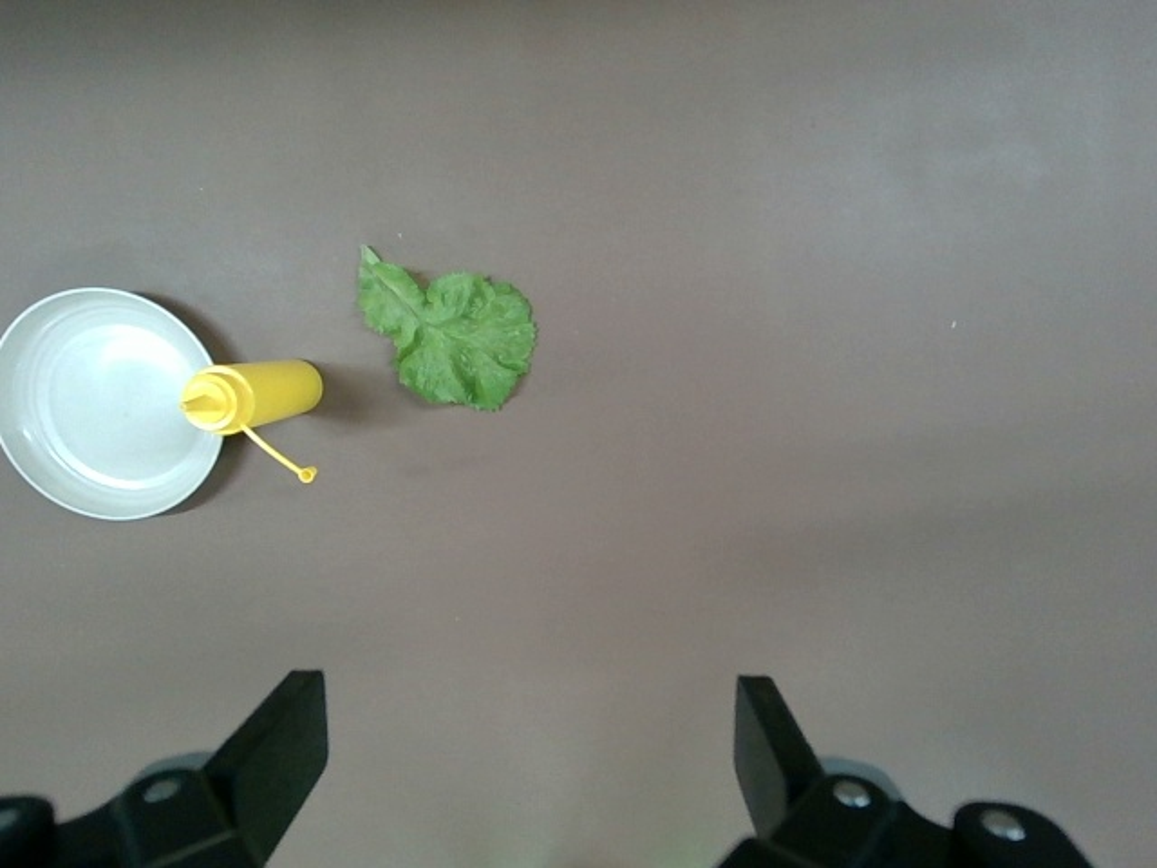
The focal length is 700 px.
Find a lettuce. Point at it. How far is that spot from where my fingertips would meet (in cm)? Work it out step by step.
Where the fingertips would meet: at (536, 691), depth: about 16.4 cm
Lettuce: at (452, 335), depth: about 59.4 cm
Ahead = object depth - fingertip depth = 59.4 - 16.4 = 43.0 cm
Right of the fingertips: about -10.0 cm
Down from the fingertips: about -14.6 cm
Distance = sqrt(ahead^2 + right^2 + down^2) = sqrt(43.0^2 + (-10.0)^2 + (-14.6)^2) = 46.5 cm
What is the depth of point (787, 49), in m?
0.568
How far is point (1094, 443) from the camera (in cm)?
62.1
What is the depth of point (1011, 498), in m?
0.628
